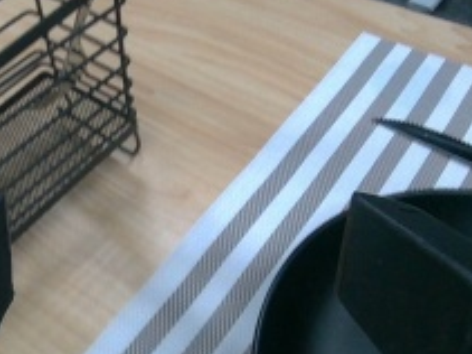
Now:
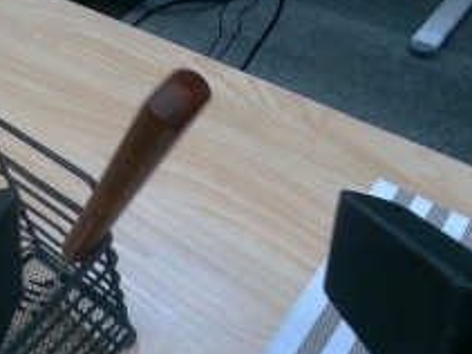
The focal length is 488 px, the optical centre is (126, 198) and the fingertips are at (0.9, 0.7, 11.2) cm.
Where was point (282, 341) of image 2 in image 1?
[273, 149]
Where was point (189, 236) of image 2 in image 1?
[187, 77]
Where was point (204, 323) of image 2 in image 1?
[202, 138]
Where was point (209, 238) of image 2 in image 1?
[206, 78]
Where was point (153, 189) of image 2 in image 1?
[155, 45]
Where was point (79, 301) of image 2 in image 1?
[78, 108]
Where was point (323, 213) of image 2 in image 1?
[310, 59]
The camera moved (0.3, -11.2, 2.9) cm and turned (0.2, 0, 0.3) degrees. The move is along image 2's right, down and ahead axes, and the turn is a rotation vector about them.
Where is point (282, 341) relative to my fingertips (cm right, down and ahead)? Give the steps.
Same point in image 1: (273, 149)
Lens distortion: small
Corrected for the turn = (273, 149) rotated by (-0.2, 0, -0.3) degrees = (273, 150)
Shift in y = 150 - 341 = -191 px
Pixels from centre = 150 - 198 = -48 px
Depth = (focal length · move down - pixels from centre · move ahead) / shift = (488 · (-11.2) - (-48) · 2.9) / (-191) = (-5465.6 - (-139.2)) / (-191) = -5326.4 / (-191) = 27.9 cm
Right of the camera = (x - centre x) · depth / focal length = (282 - 126) · 27.9 / 488 = 8.9 cm
Down from the camera = (y - centre y) · depth / focal length = (341 - 198) · 27.9 / 488 = 8.2 cm
Offset = (right, down, depth) - fingertips = (8.9, 8.2, 27.9) - (0.9, 0.7, 11.2) = (8.0, 7.5, 16.7) cm
Between the fingers? no
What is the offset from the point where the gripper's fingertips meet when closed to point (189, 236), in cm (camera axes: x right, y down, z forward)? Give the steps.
Same point in image 1: (187, 77)
Lens distortion: small
Corrected for the turn = (187, 77) rotated by (-0.2, 0, -0.3) degrees = (186, 78)
Shift in y = 78 - 236 = -158 px
Pixels from centre = 78 - 198 = -120 px
Depth = (focal length · move down - pixels from centre · move ahead) / shift = (488 · (-11.2) - (-120) · 2.9) / (-158) = (-5465.6 - (-348)) / (-158) = -5117.6 / (-158) = 32.4 cm
Right of the camera = (x - centre x) · depth / focal length = (189 - 126) · 32.4 / 488 = 4.2 cm
Down from the camera = (y - centre y) · depth / focal length = (236 - 198) · 32.4 / 488 = 2.5 cm
Offset = (right, down, depth) - fingertips = (4.2, 2.5, 32.4) - (0.9, 0.7, 11.2) = (3.3, 1.8, 21.2) cm
Between the fingers? no
